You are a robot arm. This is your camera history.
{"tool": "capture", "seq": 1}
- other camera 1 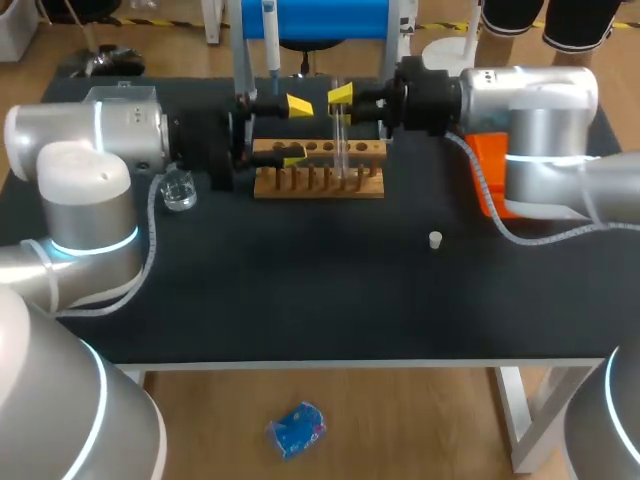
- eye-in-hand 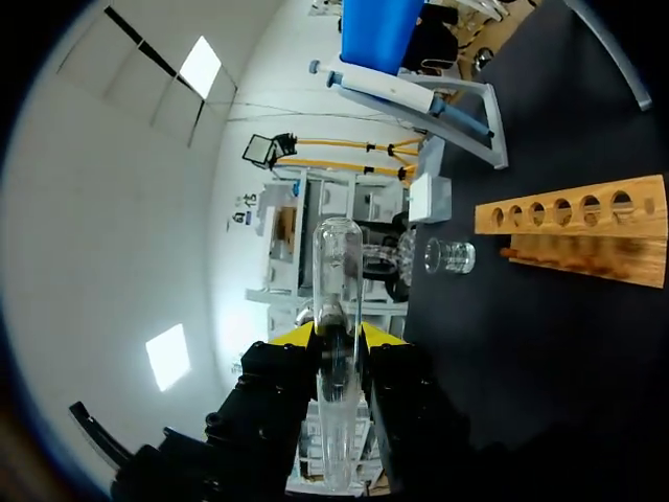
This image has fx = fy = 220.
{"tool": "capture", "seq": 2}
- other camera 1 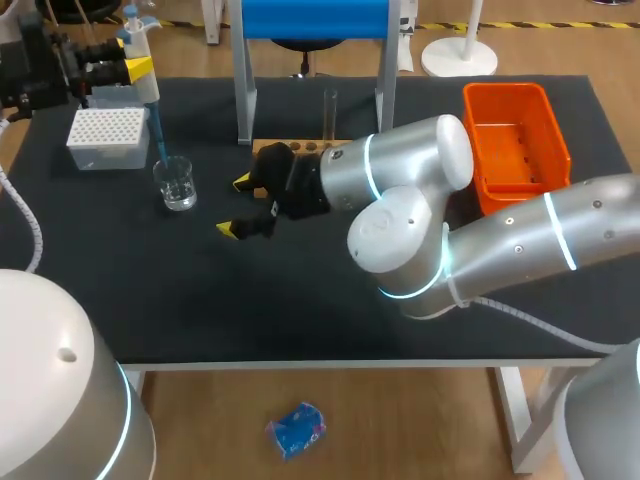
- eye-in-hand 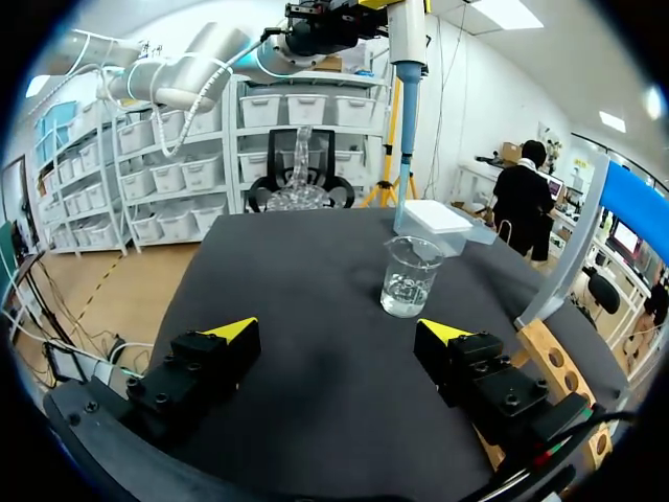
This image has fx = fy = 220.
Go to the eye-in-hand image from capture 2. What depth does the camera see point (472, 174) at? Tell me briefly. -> 1.90 m.
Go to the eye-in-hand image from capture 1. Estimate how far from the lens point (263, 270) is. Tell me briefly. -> Maybe 1.89 m.
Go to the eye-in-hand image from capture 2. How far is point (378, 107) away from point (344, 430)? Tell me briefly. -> Approximately 2.09 m.
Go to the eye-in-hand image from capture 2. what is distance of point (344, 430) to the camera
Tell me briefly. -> Approximately 0.13 m.
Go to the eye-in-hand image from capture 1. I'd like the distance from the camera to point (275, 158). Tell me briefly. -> Looks like 1.69 m.
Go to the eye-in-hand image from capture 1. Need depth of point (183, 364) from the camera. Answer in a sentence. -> I'd estimate 1.73 m.
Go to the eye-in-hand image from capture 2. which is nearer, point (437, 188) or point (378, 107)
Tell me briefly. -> point (378, 107)
